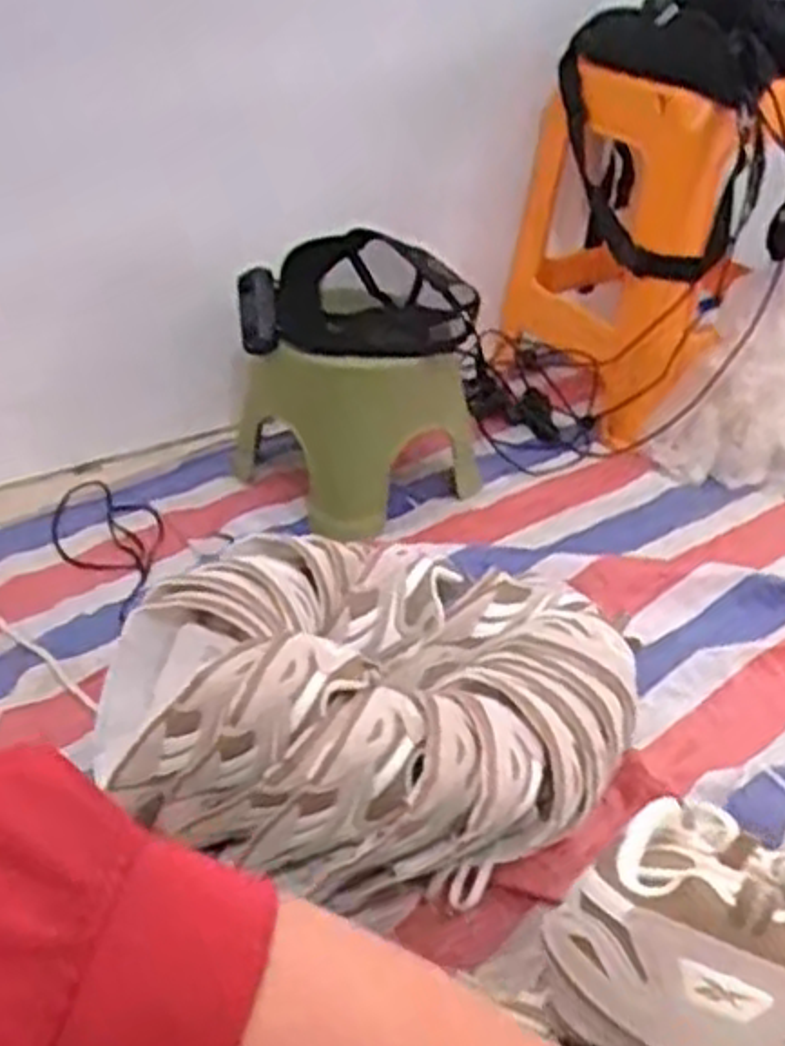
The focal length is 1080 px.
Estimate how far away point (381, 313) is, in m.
1.392
